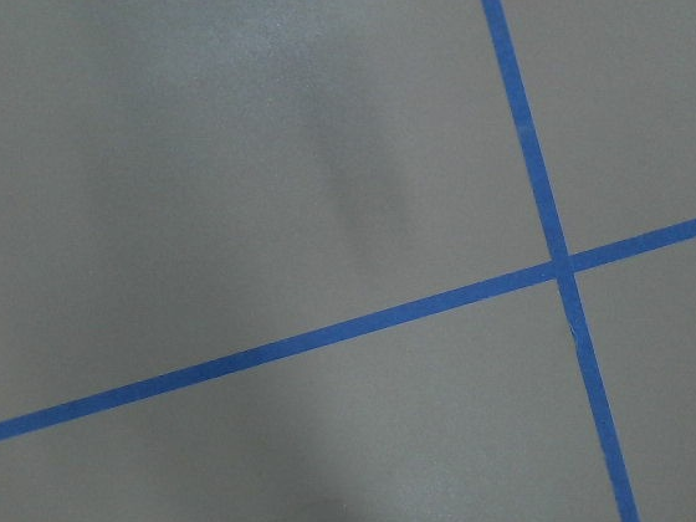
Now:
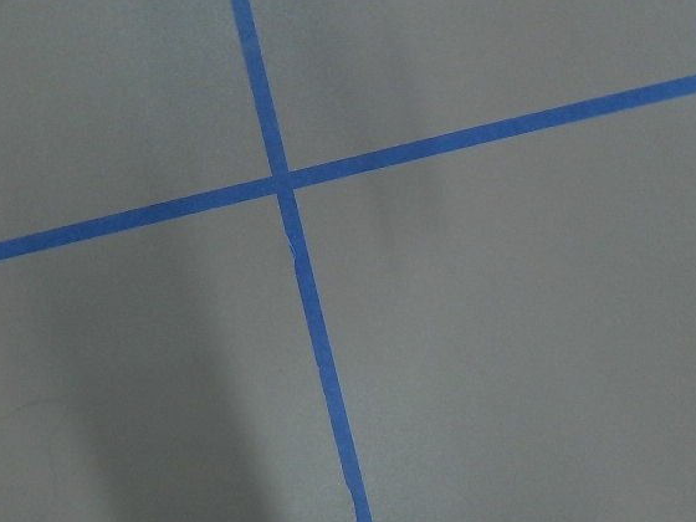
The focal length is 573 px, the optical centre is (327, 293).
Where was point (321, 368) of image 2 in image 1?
[607, 456]
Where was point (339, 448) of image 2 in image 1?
out of view
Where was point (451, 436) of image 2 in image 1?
out of view
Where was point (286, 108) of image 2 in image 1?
[565, 191]
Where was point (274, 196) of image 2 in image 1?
[554, 281]
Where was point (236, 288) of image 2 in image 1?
[518, 378]
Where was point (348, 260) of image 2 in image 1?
[632, 343]
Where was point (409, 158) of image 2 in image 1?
[693, 235]
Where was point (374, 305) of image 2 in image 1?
[661, 388]
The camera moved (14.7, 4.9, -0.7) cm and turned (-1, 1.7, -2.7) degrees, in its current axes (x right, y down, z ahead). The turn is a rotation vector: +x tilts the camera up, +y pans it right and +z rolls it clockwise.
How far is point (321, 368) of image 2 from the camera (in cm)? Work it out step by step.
Same point in image 1: (607, 456)
Lens distortion: small
Corrected for the turn = (607, 456) rotated by (1, -1.7, 2.7) degrees = (577, 455)
Shift in x = 577 - 321 = 256 px
Pixels from centre = 577 - 327 = 250 px
Depth = (focal length · move right - pixels from centre · move ahead) / shift = (573 · 14.7 - 250 · (-0.7)) / 256 = (8423.1 - (-175)) / 256 = 8598.1 / 256 = 33.6 cm
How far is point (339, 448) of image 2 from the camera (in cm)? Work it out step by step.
Same point in image 1: out of view, so can't triangulate
Depth by eye ≈ 34.0 cm
